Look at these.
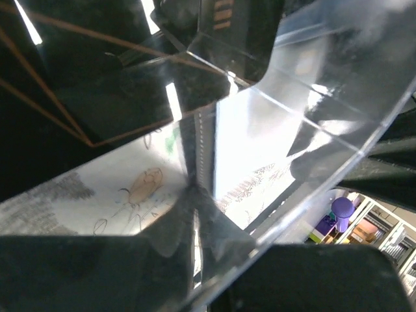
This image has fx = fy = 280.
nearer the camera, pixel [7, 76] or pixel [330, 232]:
pixel [7, 76]
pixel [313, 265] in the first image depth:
3.2 cm
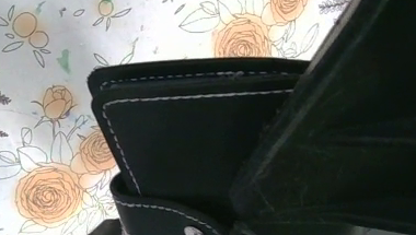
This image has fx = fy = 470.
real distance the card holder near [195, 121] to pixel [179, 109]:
0.5 cm
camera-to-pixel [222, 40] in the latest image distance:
29.2 cm
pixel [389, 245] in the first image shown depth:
391.5 cm
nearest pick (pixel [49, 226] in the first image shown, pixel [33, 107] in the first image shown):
pixel [33, 107] in the first image shown
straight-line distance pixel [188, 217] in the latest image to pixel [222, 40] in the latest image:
16.9 cm
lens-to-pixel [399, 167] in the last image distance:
10.8 cm
